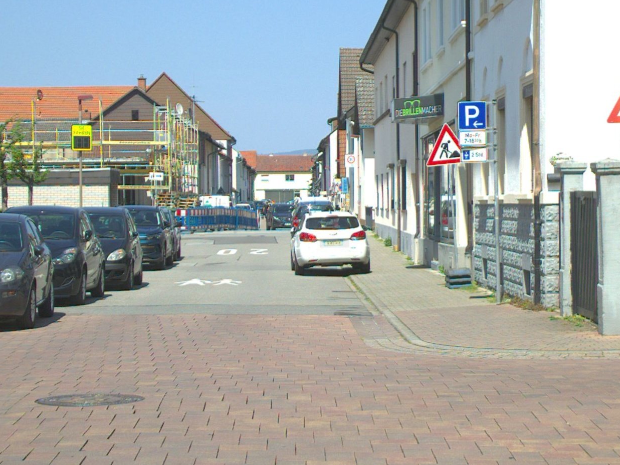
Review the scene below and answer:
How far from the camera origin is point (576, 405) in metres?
12.5

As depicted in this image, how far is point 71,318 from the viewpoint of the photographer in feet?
78.7

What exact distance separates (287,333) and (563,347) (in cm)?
442

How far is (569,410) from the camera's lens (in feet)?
40.2

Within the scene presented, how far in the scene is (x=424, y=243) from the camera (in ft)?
161

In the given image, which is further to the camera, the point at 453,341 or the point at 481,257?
the point at 481,257

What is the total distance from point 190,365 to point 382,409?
389 centimetres

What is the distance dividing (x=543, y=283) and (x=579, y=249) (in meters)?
3.45

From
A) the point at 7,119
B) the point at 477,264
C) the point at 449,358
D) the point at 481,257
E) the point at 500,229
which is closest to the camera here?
the point at 449,358

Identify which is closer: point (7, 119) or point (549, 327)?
point (549, 327)

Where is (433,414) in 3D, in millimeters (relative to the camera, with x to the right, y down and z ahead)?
(875, 1282, 12142)

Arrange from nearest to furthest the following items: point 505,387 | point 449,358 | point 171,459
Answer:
point 171,459, point 505,387, point 449,358

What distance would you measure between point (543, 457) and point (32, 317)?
1244 cm

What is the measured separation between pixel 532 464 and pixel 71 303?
18.2 m

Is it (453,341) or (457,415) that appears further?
(453,341)

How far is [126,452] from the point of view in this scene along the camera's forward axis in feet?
34.6

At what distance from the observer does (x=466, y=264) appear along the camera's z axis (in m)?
35.9

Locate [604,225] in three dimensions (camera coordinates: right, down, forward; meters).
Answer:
(3.49, -0.08, 20.35)

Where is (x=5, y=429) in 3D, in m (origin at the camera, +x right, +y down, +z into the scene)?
(-2.06, 1.33, 11.63)

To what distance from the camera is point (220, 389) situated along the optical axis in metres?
13.7

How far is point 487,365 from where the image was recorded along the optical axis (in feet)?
52.4

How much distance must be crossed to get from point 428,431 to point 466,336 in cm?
834

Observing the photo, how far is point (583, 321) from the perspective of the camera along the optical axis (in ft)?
67.1
